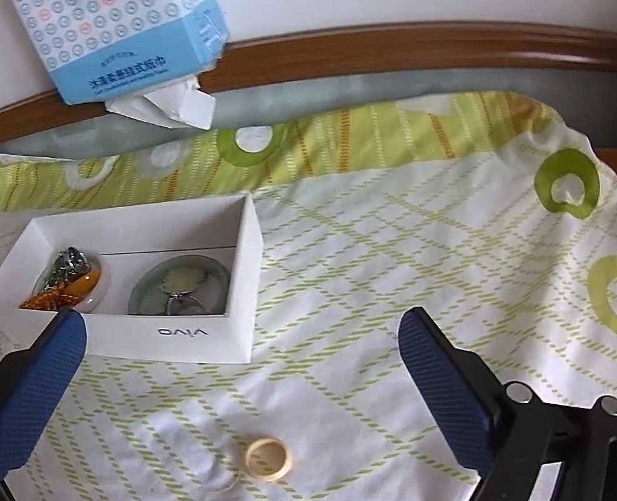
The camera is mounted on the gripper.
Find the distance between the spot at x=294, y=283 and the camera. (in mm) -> 239 millimeters.
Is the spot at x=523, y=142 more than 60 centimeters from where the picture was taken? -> No.
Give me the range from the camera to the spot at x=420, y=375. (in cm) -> 10.2 centimeters.
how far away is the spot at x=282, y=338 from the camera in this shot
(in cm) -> 21.3 centimeters.
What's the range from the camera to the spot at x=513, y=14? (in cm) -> 28.5 centimeters.
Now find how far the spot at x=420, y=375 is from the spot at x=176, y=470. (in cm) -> 13.2 centimeters.
